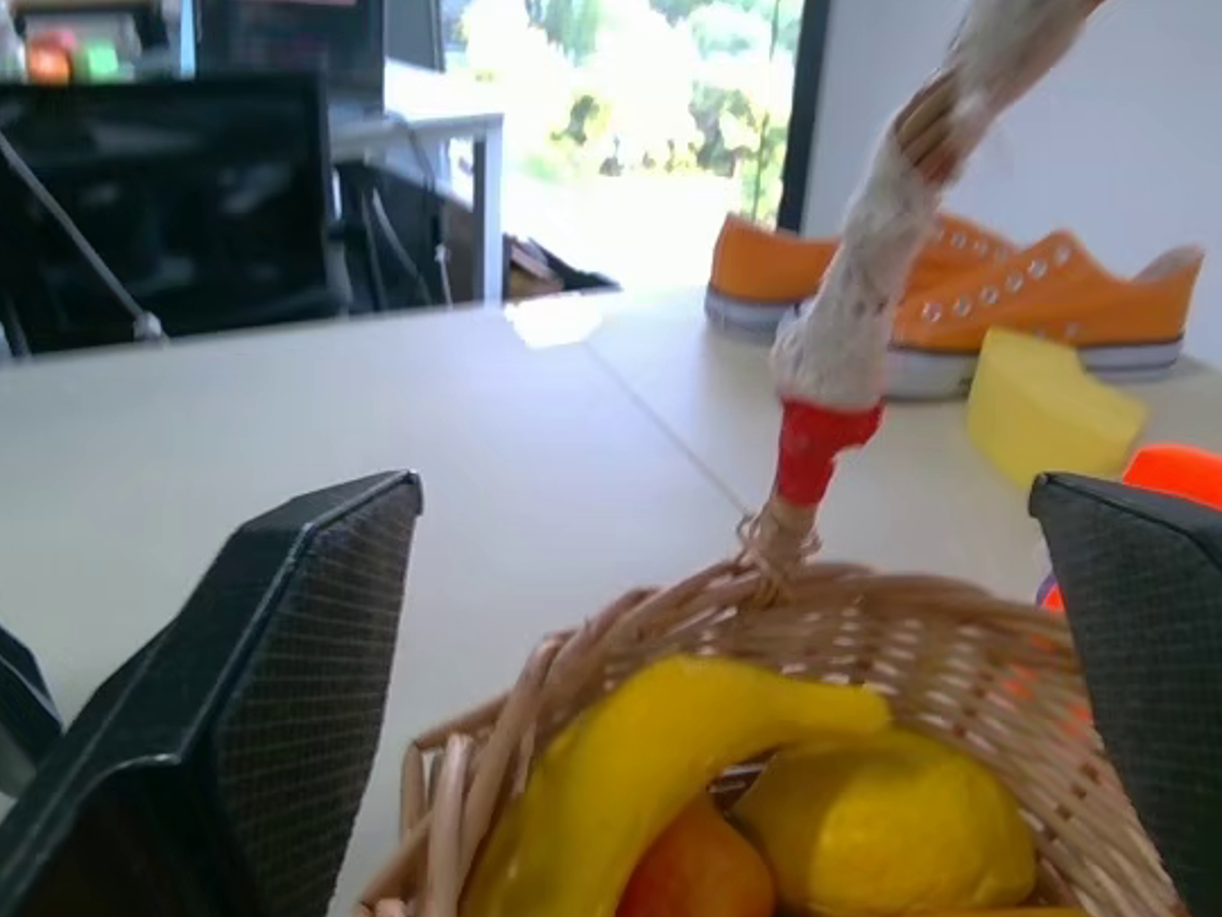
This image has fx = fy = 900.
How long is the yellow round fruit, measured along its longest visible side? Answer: My estimate is 6.9 cm.
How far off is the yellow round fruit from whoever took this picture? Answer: Close to 21.3 cm.
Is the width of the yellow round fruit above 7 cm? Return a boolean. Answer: False
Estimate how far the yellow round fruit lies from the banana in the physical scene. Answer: Close to 6.7 cm.
